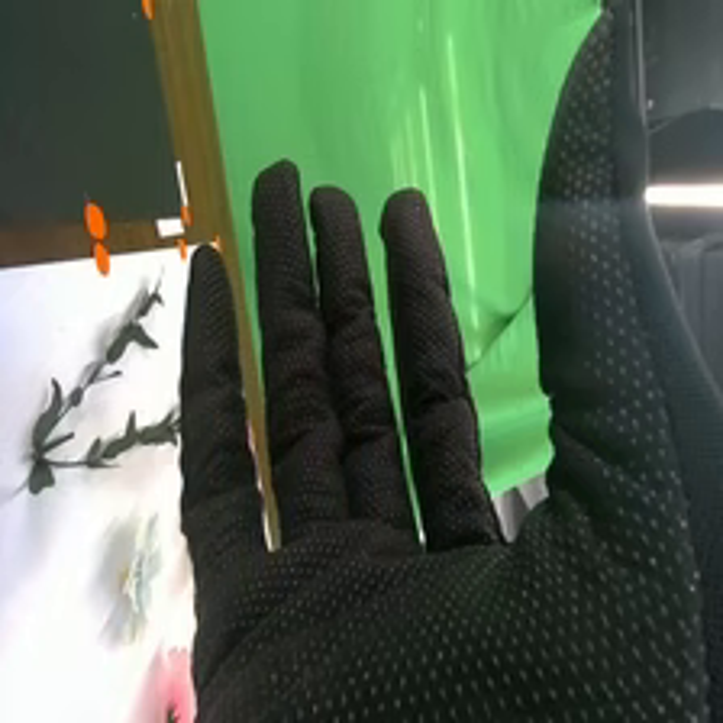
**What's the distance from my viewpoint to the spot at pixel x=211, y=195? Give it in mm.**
That's 437 mm.

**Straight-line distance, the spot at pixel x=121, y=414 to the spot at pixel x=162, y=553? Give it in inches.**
About 2.6 in.

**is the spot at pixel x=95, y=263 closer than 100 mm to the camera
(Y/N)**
N

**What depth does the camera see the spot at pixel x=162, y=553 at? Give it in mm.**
Its depth is about 269 mm.

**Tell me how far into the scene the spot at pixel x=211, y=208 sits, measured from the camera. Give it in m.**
Depth: 0.432 m.

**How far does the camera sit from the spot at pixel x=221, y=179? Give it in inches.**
Looks like 18.8 in.

